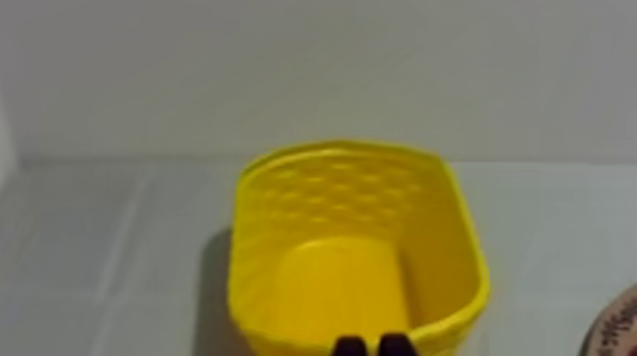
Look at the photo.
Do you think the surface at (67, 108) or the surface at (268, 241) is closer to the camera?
The surface at (268, 241)
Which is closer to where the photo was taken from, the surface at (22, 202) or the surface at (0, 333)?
The surface at (0, 333)
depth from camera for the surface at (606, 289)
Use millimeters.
564 millimetres
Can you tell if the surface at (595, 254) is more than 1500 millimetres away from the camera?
No
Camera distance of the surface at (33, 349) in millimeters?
506 millimetres
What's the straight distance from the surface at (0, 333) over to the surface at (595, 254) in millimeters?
628 millimetres
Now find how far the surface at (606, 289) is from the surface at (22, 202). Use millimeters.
676 millimetres
